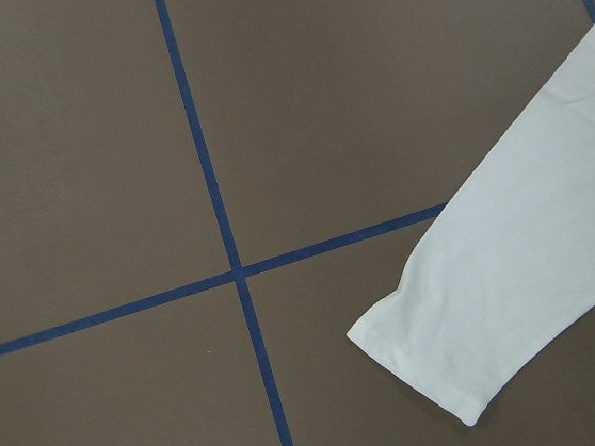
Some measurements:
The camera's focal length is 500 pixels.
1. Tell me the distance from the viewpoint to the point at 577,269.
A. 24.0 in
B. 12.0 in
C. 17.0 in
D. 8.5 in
C. 17.0 in
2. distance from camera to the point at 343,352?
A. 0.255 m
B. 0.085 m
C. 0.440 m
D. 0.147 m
C. 0.440 m
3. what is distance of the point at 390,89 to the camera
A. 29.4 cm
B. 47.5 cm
B. 47.5 cm
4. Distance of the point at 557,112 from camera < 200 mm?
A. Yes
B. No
B. No
